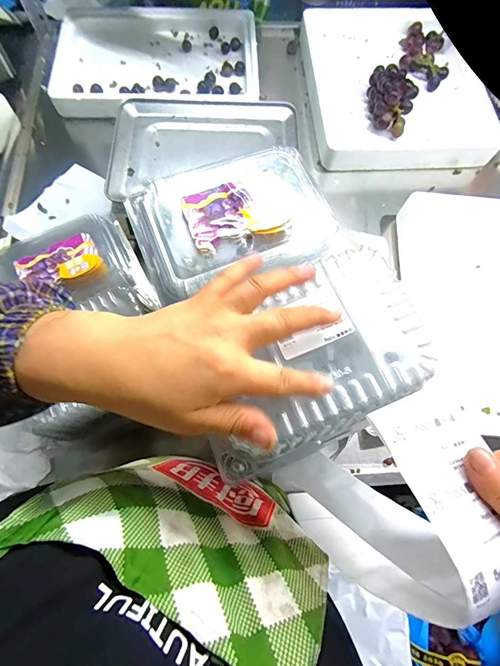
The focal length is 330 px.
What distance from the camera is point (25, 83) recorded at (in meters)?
0.738

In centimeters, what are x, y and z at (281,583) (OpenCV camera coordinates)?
(2.3, 18.1, 24.0)

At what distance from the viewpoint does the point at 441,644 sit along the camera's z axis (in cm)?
53.7

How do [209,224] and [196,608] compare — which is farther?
[209,224]

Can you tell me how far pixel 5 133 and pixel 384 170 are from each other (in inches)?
31.44

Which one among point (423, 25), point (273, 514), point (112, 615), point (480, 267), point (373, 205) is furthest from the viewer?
point (423, 25)

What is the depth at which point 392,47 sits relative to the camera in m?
0.810

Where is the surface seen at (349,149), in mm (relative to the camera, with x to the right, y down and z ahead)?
(207, -380, 687)

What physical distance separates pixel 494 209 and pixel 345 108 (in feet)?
1.262

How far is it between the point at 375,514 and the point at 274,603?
126mm

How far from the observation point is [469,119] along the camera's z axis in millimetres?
718

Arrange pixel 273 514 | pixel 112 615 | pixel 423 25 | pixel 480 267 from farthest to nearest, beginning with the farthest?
pixel 423 25 > pixel 480 267 > pixel 273 514 > pixel 112 615

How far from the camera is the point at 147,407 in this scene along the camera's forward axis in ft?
0.649

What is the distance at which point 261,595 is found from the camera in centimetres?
22.8

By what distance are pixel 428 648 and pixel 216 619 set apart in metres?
0.548

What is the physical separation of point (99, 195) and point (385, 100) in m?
0.621

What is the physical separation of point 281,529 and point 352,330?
19.6cm

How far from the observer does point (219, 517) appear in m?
0.291

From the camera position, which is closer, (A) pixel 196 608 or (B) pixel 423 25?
(A) pixel 196 608

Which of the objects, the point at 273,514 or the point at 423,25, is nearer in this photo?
the point at 273,514

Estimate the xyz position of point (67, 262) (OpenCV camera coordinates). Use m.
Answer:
(-0.257, -0.099, 0.468)

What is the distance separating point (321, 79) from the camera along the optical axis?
2.475ft

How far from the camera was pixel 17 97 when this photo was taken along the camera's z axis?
0.710 metres
